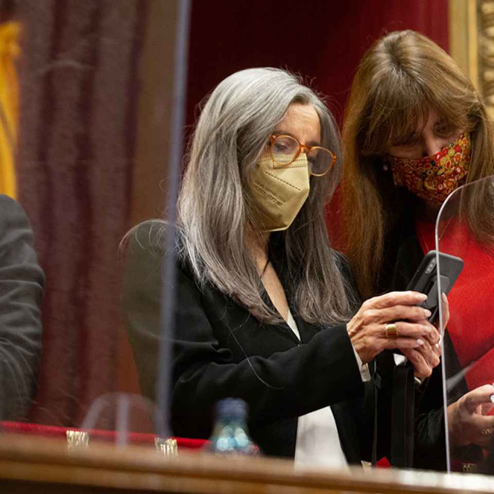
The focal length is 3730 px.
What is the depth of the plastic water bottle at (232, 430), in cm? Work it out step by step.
Opposite edges: (232, 397), (232, 453)
Actual span ≈ 8.6 cm
Span in pixels = 453 - 397 = 56 px
Distance from the camera = focal length × actual span / span in pixels = 3730 × 8.6 / 56 = 572.8 cm
